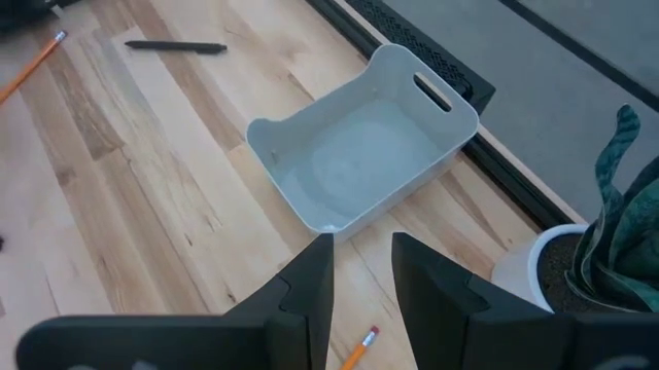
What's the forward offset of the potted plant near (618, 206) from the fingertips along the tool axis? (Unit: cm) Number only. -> 9
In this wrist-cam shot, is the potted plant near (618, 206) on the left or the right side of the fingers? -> right
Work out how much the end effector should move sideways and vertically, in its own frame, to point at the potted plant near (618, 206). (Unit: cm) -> right: 17, down: 3
